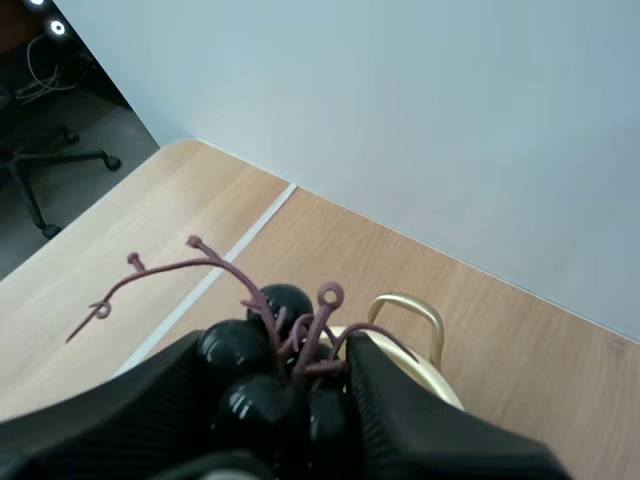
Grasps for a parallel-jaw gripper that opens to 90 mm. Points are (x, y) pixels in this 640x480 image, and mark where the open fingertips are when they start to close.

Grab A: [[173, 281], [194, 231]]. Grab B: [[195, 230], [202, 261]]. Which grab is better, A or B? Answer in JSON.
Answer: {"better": "A", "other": "finger_hits_object"}

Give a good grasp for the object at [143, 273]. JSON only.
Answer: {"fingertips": [[162, 255], [168, 288]]}

